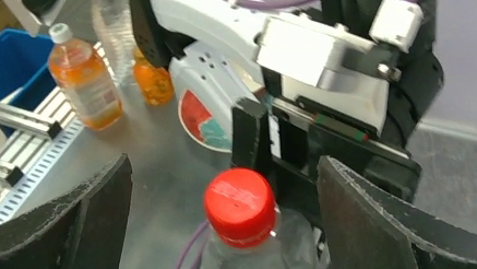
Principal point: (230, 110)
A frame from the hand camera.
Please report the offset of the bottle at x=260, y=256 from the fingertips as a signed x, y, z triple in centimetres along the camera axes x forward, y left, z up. 4.4, -1.5, -4.5
